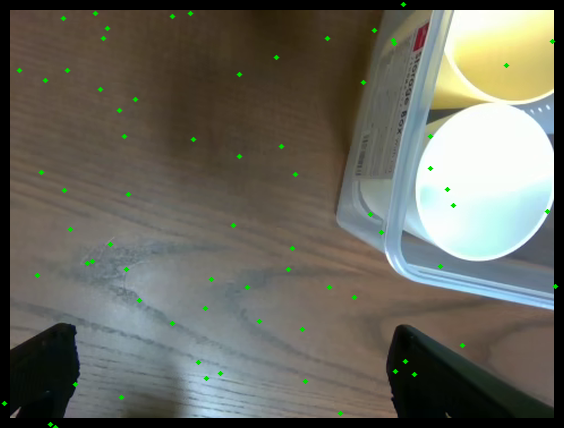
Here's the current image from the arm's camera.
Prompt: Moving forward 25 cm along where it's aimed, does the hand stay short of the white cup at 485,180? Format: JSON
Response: {"result": false}

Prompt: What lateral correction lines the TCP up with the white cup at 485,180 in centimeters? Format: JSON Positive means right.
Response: {"right_cm": 13.3}

